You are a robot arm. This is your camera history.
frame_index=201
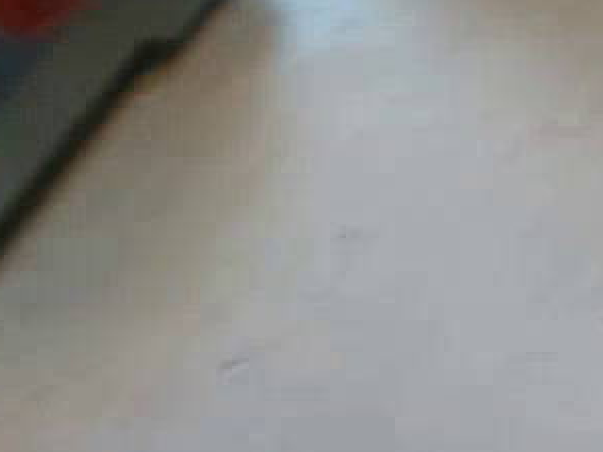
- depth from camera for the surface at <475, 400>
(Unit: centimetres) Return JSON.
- {"estimate_cm": 30.7}
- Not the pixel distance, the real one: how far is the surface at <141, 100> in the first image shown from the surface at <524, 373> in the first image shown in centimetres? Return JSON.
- {"estimate_cm": 13.9}
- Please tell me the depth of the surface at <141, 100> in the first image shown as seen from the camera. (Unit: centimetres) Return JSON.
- {"estimate_cm": 36.8}
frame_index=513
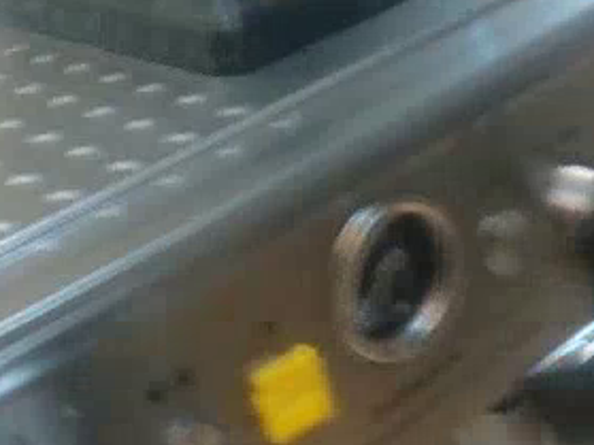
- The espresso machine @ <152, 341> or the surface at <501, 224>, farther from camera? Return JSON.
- {"estimate": "surface at <501, 224>"}
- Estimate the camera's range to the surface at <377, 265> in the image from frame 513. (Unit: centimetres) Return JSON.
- {"estimate_cm": 32.9}
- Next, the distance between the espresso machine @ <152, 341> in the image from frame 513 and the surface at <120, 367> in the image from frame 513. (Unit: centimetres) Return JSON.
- {"estimate_cm": 0.9}
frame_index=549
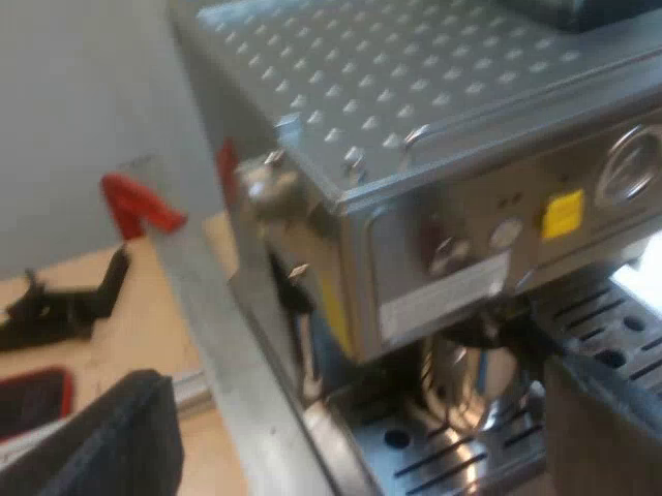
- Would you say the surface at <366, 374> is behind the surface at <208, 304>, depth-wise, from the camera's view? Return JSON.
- {"estimate": false}
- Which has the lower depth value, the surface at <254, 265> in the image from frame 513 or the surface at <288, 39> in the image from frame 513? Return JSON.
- {"estimate": "surface at <254, 265> in the image from frame 513"}
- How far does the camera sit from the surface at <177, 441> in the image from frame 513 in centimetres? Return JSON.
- {"estimate_cm": 29.6}
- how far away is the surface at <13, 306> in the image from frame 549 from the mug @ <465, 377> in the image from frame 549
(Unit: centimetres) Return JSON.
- {"estimate_cm": 45.5}
